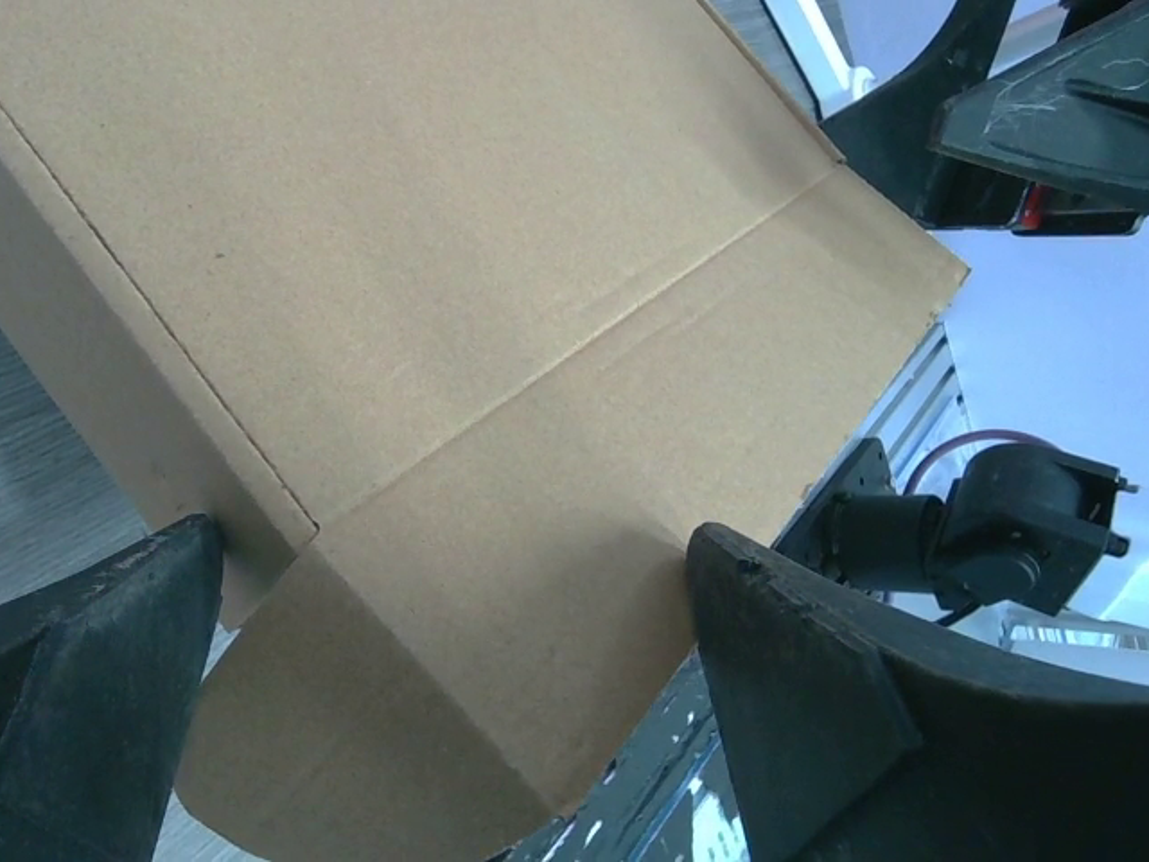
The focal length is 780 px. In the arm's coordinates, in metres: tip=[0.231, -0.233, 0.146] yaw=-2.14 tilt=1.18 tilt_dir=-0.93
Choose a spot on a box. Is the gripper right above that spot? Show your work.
Box: pixel (451, 288)
Spot straight below the gripper: (451, 528)
Error right in the picture ≈ 0.001 m
Error up in the picture ≈ 0.050 m
Picture right, in the arm's axes = (cos(yaw), sin(yaw)) = (cos(-2.14), sin(-2.14)) = (-0.539, -0.842)
Picture up, in the arm's axes = (-sin(yaw), cos(yaw)) = (0.842, -0.539)
Move = error right · picture right + error up · picture up = 0.001 · (-0.539, -0.842) + 0.050 · (0.842, -0.539) = (0.042, -0.028) m
Goal = tip + move = (0.231, -0.233) + (0.042, -0.028) = (0.273, -0.261) m
Length of the move = √(0.042² + (-0.028)²) = 0.050 m
Lined up (within 0.02 m)? 0.050 ≥ 0.02, so no
